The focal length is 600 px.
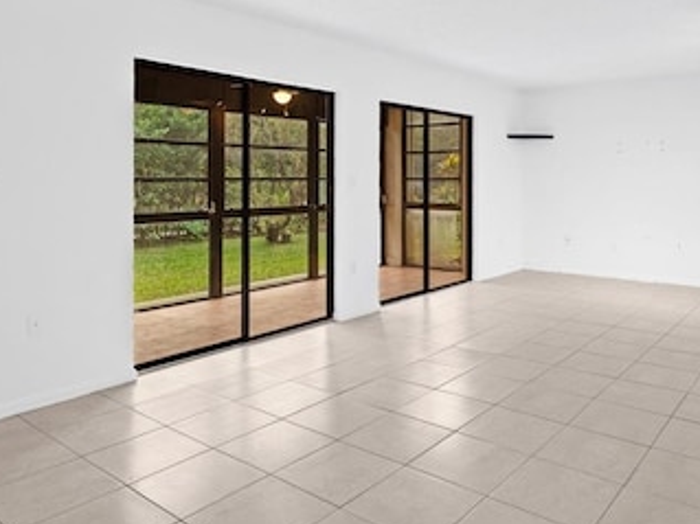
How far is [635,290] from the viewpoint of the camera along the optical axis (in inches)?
284

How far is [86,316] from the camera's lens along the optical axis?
4217 mm

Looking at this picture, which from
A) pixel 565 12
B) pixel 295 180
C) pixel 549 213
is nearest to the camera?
pixel 565 12

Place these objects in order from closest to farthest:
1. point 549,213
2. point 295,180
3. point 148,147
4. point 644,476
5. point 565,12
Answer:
point 644,476, point 565,12, point 148,147, point 295,180, point 549,213

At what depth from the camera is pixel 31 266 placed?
3933mm

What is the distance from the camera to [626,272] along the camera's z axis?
26.2 feet

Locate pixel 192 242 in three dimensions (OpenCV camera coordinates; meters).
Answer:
(-1.42, -0.22, 5.73)

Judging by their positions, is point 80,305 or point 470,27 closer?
point 80,305

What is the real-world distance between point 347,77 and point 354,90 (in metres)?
0.15

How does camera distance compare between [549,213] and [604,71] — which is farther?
[549,213]

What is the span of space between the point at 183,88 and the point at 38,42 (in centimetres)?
179

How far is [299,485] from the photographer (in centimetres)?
292

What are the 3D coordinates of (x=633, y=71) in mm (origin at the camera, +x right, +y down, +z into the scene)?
(3476, -2338, 6865)

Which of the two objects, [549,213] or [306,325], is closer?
[306,325]

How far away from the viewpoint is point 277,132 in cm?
627

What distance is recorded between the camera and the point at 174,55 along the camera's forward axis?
443cm

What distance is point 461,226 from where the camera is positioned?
797 centimetres

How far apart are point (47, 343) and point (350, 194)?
2.86 m

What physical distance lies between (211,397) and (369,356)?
1292mm

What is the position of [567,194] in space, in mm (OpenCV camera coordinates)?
(3147, -997, 8392)

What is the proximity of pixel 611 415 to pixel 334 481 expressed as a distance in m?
1.69

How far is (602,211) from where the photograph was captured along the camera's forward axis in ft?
26.5

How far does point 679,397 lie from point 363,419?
1.98 meters
